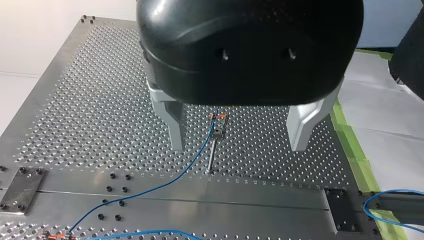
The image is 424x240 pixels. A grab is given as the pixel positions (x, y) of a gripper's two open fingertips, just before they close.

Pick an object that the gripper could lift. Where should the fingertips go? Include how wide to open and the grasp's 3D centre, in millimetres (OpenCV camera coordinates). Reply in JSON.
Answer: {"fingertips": [[205, 125], [231, 130]], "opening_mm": 50, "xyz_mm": [6, -3, 576]}

